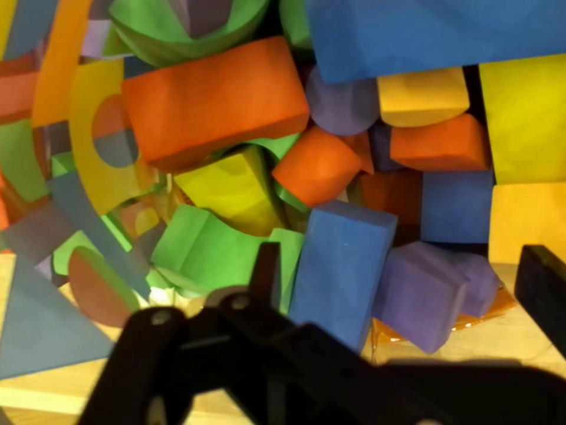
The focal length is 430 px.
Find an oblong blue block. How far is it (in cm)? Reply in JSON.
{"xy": [344, 260], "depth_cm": 20.3}
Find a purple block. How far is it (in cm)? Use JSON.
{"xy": [417, 293], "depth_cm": 20.7}
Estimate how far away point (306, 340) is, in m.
0.092
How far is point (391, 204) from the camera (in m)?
0.263
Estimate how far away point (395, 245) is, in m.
0.256
